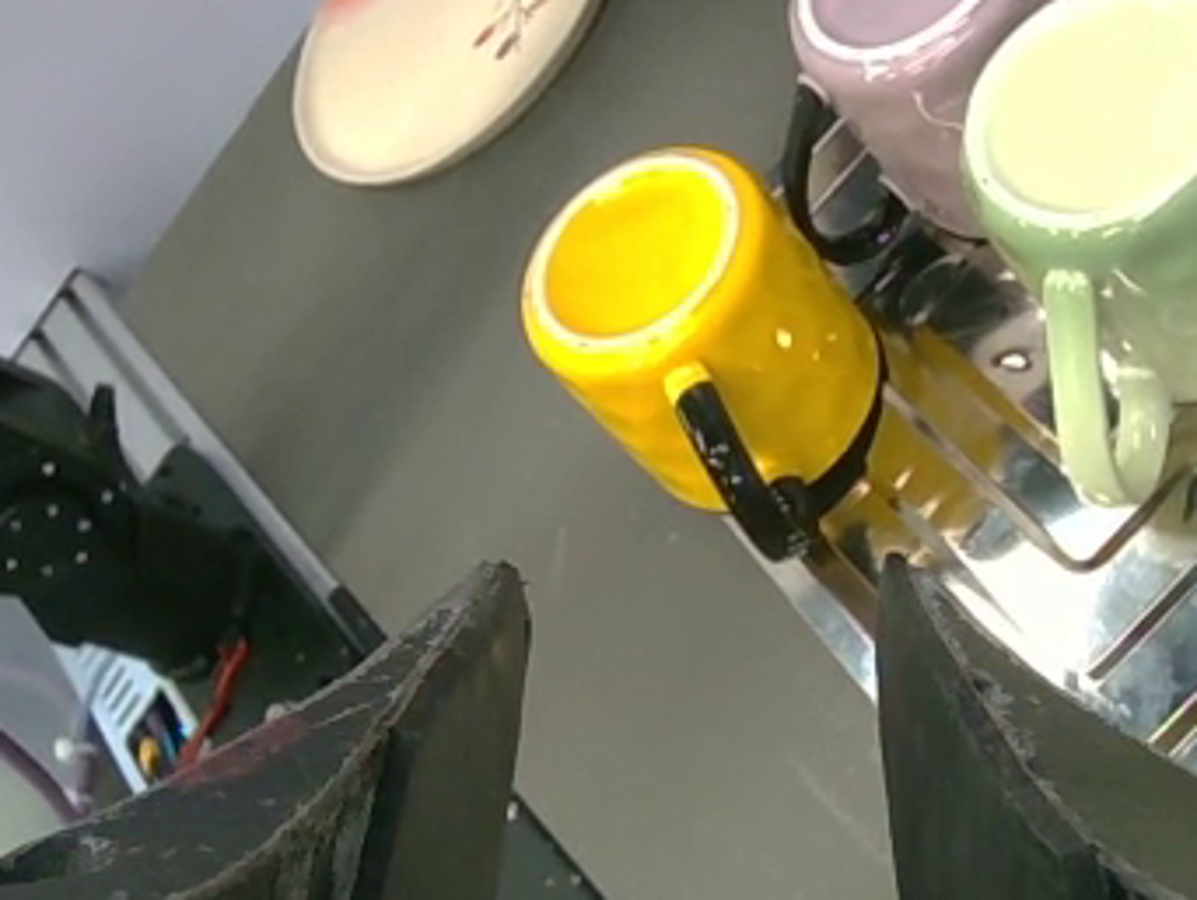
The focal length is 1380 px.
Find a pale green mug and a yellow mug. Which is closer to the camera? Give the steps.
Pale green mug: pixel (1160, 183), depth ≈ 31.5 cm
Yellow mug: pixel (684, 309), depth ≈ 37.9 cm
Comparison: 31.5 < 37.9
Closer: pale green mug
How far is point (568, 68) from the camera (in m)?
0.611
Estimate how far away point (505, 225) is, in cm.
59.1
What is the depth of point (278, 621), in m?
0.559
